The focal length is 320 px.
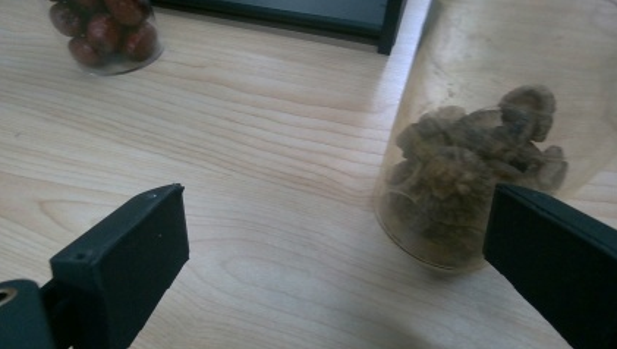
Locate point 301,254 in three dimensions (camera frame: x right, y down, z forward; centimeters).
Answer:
(-0.3, 3.5, 13.9)

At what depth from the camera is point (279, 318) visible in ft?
0.400

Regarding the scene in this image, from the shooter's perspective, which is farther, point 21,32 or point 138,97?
point 21,32

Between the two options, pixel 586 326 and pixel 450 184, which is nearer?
pixel 586 326

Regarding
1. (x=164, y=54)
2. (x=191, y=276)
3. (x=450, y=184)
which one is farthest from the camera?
(x=164, y=54)

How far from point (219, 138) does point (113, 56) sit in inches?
4.04

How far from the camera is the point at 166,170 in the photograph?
6.54 inches

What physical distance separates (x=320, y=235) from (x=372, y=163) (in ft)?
0.172

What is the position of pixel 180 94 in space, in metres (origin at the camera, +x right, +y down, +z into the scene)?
(-0.083, -0.052, 0.206)

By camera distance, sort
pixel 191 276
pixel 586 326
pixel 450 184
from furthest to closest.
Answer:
pixel 191 276
pixel 450 184
pixel 586 326

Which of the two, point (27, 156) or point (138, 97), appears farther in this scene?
point (138, 97)

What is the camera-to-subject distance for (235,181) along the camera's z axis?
0.534 feet

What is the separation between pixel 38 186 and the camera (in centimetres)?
15.9

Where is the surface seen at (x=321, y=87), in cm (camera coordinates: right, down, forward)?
(0.9, -5.8, 21.3)

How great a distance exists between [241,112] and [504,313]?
0.167 m

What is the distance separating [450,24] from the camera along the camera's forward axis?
3.22 inches

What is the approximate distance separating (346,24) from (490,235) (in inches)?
7.95

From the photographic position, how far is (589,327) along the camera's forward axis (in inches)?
2.54

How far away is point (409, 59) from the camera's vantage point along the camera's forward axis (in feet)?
0.780

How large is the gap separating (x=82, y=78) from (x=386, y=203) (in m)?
0.218

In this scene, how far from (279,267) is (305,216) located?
28 mm

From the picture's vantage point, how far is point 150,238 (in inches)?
2.81

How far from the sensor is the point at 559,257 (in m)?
0.069
